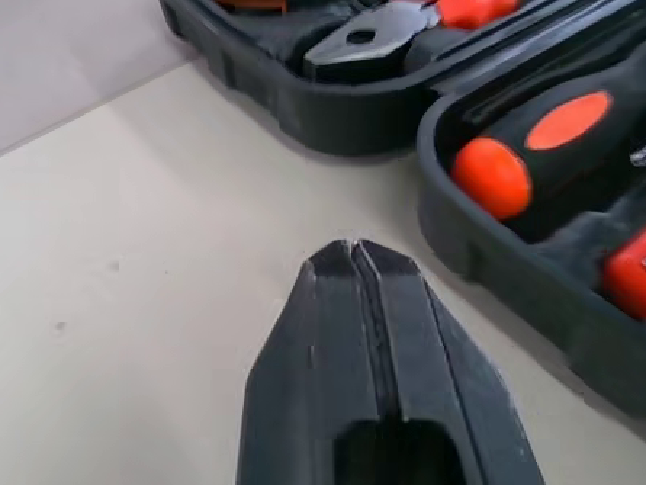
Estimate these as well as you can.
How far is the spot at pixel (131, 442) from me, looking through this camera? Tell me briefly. Its depth is about 13.2 centimeters.
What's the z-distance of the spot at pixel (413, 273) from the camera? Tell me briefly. The spot at pixel (413, 273) sits about 8.3 centimeters away.
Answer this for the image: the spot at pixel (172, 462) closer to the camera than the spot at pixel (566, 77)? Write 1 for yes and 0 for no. 1
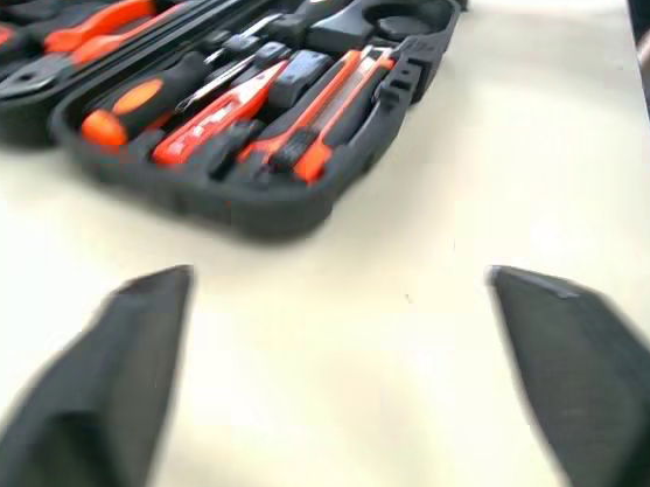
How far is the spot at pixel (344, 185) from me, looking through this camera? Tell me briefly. Its depth is about 20.4 centimeters.
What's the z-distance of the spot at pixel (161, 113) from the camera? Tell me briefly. The spot at pixel (161, 113) sits about 22.6 centimeters away.
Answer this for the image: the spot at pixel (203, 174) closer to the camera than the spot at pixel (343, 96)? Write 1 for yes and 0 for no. 1
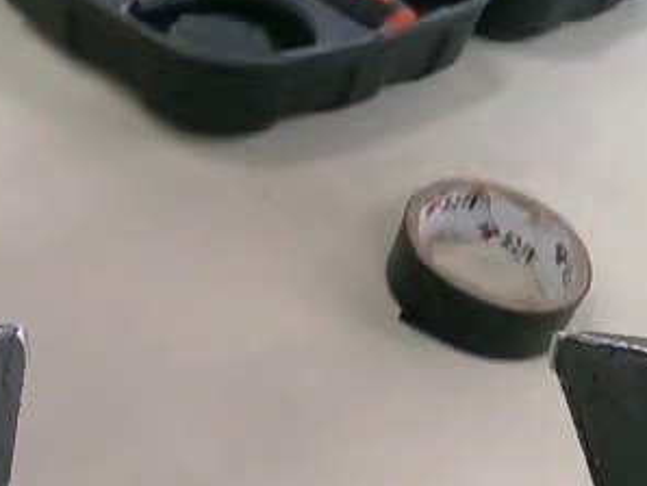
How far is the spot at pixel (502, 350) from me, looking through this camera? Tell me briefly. Its depth is about 22.4 centimeters.
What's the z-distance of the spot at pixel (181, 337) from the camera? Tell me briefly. The spot at pixel (181, 337) sits about 20.9 centimeters away.
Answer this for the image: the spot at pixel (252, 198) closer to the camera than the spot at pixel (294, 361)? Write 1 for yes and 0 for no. 0
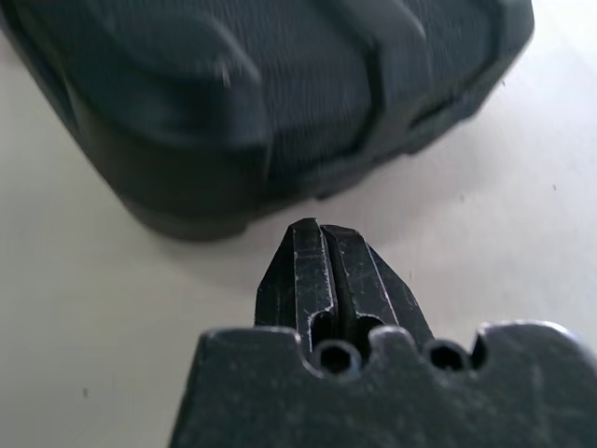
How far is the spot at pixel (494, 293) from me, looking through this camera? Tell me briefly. Its depth is about 13.4 centimeters.
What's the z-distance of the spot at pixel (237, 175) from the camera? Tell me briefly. The spot at pixel (237, 175) sits about 8.1 centimeters away.
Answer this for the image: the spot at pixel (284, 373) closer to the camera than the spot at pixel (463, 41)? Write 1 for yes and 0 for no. 1
